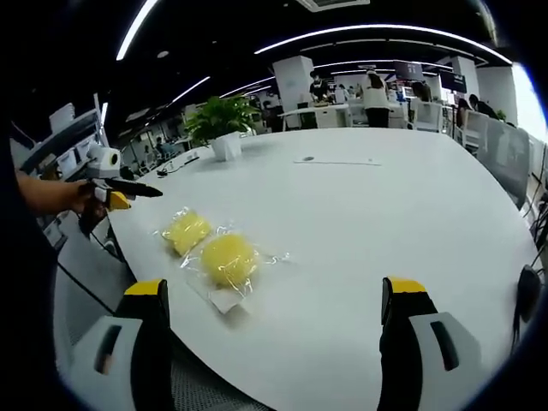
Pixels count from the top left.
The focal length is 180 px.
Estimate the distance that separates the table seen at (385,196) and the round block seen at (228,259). 321 mm
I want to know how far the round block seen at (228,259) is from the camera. 228 mm
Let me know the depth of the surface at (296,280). 223 mm
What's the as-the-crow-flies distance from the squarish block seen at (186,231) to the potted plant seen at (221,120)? 587 mm
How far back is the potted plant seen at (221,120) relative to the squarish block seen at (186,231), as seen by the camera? 402 mm
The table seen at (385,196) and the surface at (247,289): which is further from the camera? the table seen at (385,196)
